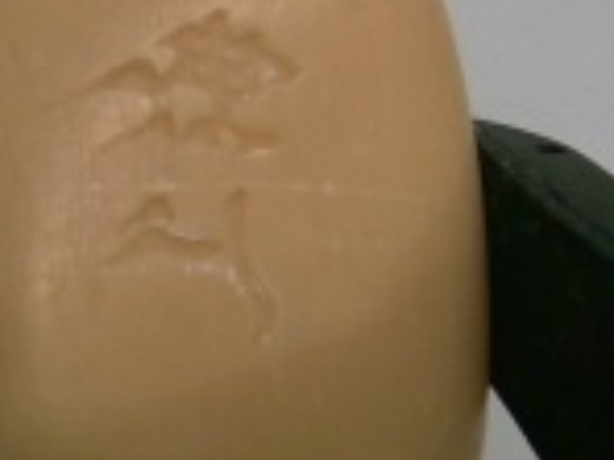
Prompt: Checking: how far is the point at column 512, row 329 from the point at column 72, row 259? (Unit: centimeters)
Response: About 4.3 centimetres.

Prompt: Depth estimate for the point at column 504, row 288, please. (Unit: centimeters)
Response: About 9.4 centimetres.

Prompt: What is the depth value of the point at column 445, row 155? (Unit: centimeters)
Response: About 8.8 centimetres.

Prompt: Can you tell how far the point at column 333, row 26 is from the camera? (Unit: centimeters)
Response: About 8.3 centimetres.

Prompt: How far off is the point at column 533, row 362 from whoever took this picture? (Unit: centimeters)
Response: About 9.1 centimetres.

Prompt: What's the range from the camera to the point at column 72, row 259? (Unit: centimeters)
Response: About 7.6 centimetres.

